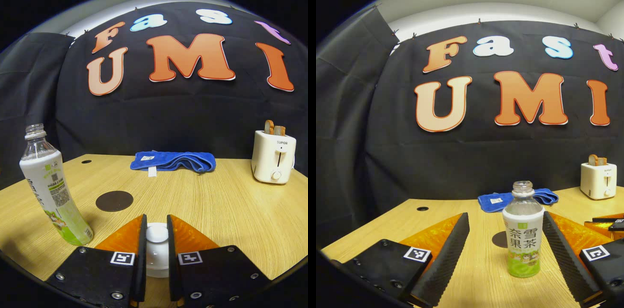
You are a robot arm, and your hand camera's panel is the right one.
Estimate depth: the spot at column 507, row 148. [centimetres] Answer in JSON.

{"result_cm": 66.3}

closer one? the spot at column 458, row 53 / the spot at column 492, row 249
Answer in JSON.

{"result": "spot at column 492, row 249"}

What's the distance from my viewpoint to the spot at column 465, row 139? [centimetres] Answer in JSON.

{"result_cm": 66.9}

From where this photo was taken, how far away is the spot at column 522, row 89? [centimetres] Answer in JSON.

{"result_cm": 62.0}

